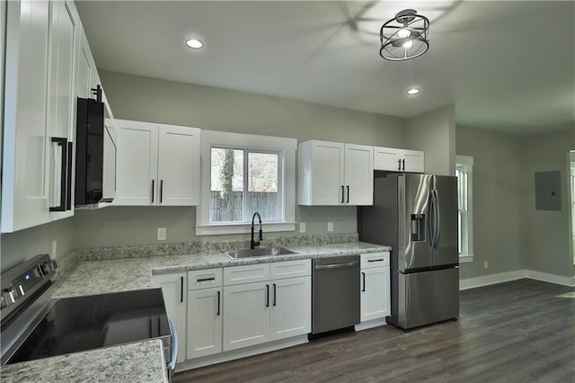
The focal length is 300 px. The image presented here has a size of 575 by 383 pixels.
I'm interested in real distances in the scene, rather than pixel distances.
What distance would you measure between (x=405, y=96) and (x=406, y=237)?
1.66 meters

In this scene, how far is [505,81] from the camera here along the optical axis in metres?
3.12

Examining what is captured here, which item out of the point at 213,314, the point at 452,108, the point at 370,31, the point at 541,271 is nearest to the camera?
the point at 370,31

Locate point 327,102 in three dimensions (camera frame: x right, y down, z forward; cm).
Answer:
(50, -112, 377)

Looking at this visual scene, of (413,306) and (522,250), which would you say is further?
(522,250)

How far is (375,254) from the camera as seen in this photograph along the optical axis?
3412 mm

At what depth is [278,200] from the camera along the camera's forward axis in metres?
3.61

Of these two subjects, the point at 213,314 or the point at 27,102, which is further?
the point at 213,314

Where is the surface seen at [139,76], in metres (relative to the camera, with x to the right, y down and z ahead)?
(-1.46, -1.14, 2.98)

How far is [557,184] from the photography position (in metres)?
5.34

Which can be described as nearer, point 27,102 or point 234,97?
point 27,102

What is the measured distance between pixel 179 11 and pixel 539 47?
2.80 metres

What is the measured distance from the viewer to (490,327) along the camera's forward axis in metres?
3.44

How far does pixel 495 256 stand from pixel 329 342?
13.4ft

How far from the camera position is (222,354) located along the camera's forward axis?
268 cm

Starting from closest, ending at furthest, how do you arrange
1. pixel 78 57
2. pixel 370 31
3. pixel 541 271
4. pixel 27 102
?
1. pixel 27 102
2. pixel 78 57
3. pixel 370 31
4. pixel 541 271

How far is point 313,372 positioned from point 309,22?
8.93 ft

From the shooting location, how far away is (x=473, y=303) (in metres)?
4.26

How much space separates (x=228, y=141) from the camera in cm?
327

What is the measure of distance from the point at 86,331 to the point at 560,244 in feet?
22.8

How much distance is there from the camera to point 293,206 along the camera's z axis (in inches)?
142

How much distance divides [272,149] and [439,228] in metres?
2.17

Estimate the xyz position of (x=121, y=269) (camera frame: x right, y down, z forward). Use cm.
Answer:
(-129, 60, 234)
